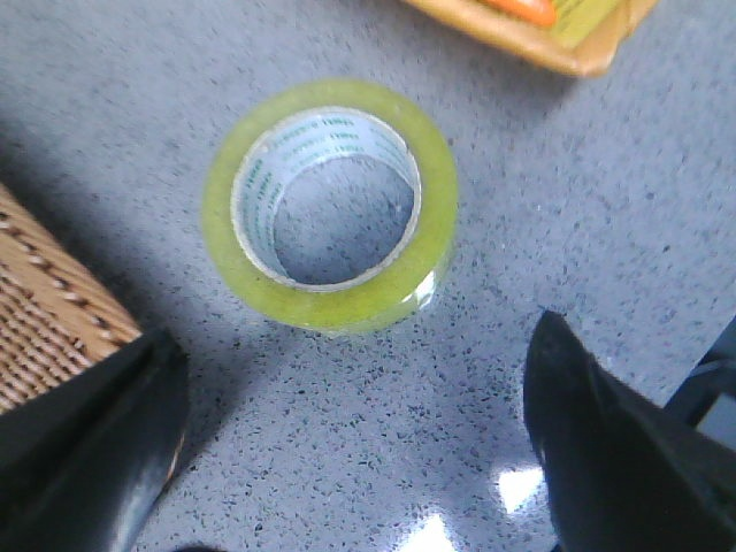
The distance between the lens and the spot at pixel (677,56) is 28 centimetres.
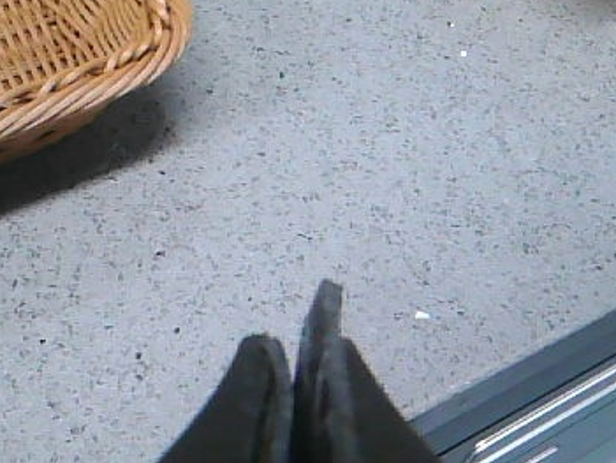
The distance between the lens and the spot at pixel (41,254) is 33 centimetres.
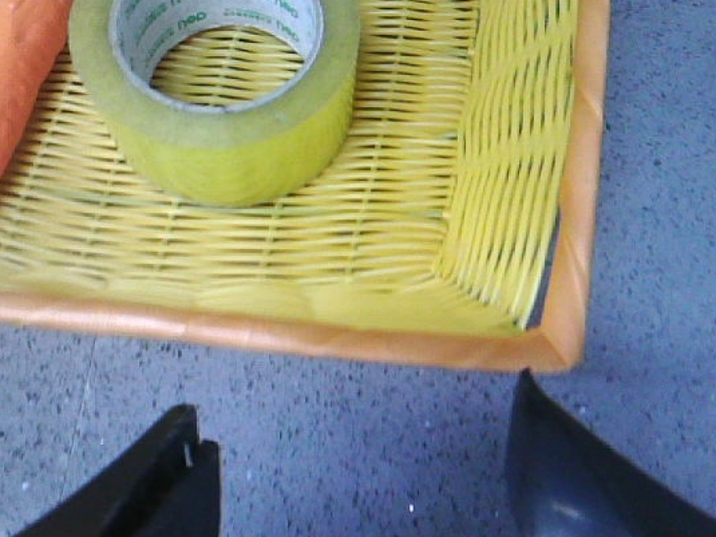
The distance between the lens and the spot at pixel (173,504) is 9 centimetres.
